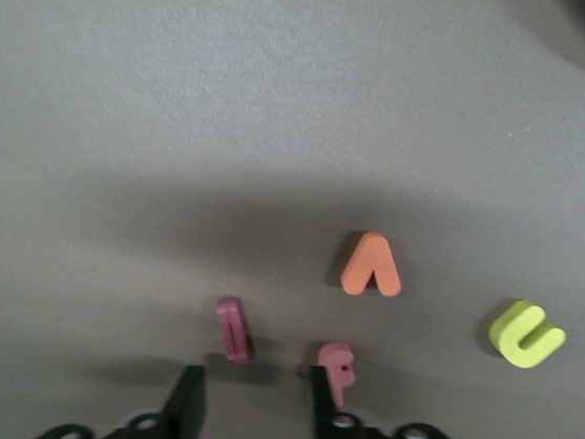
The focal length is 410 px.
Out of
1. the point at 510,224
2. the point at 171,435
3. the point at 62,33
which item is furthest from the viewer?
the point at 510,224

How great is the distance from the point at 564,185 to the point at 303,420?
0.144 meters

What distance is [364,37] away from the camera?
147mm

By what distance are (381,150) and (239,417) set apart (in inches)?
4.99

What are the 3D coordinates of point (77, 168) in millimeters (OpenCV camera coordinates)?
(-81, -19, 150)

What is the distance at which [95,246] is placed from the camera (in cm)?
15.6

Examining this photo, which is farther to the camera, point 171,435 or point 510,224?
point 510,224

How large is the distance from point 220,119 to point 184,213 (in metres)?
0.038

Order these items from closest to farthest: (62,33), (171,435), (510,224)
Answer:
(171,435) → (62,33) → (510,224)

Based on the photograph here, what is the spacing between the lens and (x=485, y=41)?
0.490 ft

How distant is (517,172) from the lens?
15.9 cm

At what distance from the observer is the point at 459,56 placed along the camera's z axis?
150mm

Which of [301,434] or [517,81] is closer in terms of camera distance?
[517,81]

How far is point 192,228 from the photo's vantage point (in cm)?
15.7

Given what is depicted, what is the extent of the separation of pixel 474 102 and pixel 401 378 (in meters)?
0.115

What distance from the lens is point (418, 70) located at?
15.0 cm

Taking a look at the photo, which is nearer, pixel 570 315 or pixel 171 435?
pixel 171 435

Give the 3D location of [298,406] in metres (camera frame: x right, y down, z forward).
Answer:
(0.003, 0.082, 0.173)

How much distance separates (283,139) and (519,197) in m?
0.095

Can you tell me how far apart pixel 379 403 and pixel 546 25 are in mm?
161

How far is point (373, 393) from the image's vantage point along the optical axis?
6.85 inches

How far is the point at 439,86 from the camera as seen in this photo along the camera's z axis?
152 millimetres

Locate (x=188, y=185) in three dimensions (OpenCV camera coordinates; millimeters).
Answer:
(-39, -13, 154)
